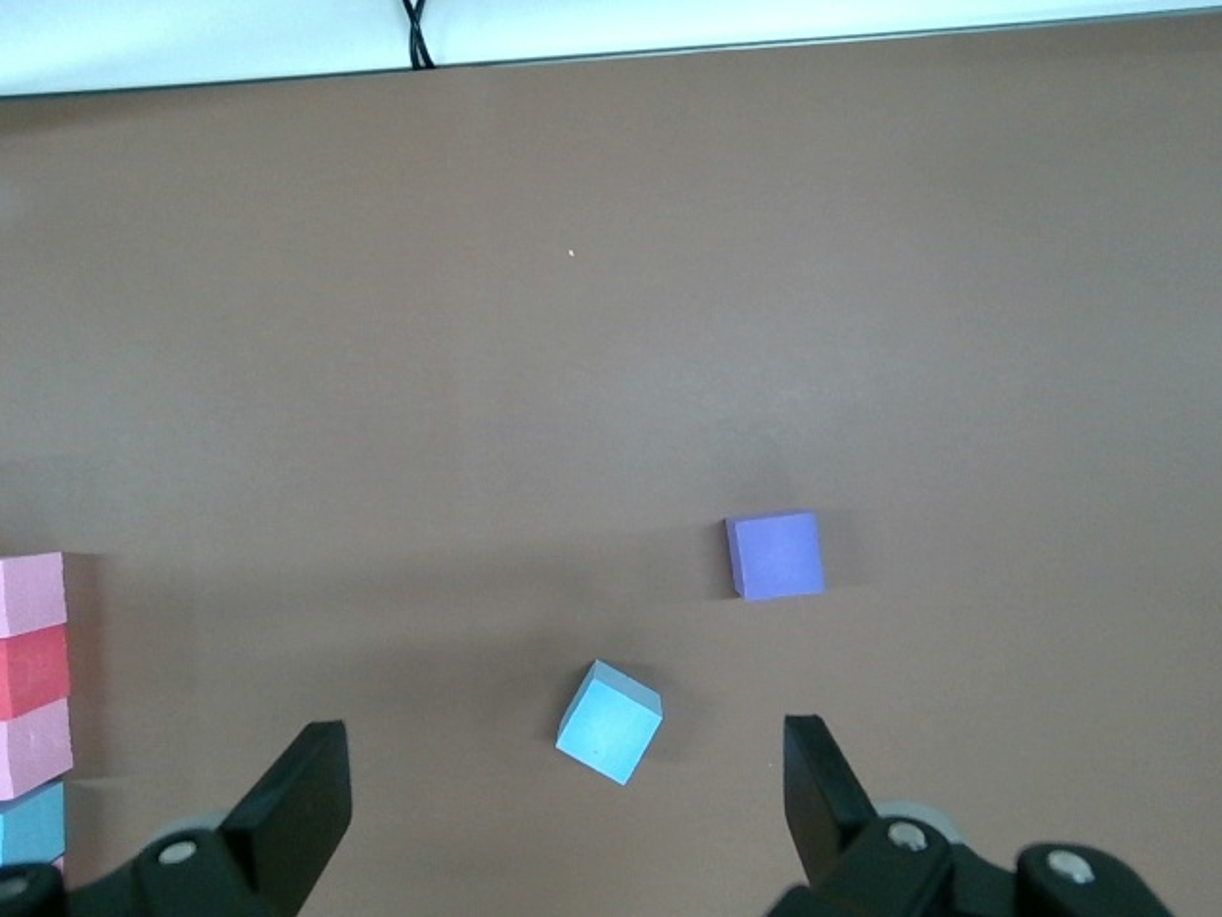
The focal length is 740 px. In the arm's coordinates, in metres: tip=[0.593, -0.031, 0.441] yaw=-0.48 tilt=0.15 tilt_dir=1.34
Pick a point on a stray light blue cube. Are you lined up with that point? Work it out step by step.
Stray light blue cube: pixel (613, 717)
Going straight down, the gripper lands at: (618, 547)
Error right in the image ≈ -0.003 m
Error up in the image ≈ -0.121 m
Image right, in the arm's axes = (cos(yaw), sin(yaw)) = (cos(-0.48), sin(-0.48)) = (0.887, -0.462)
Image up, in the arm's axes = (-sin(yaw), cos(yaw)) = (0.462, 0.887)
Move = error right * image right + error up * image up = -0.003 * (0.887, -0.462) + (-0.121) * (0.462, 0.887) = (-0.059, -0.106) m
Goal = tip + move = (0.593, -0.031) + (-0.059, -0.106) = (0.534, -0.137) m
Distance to move = sqrt((-0.059)^2 + (-0.106)^2) = 0.121 m
Lined up (within 0.02 m)? 0.121 >= 0.02, so no
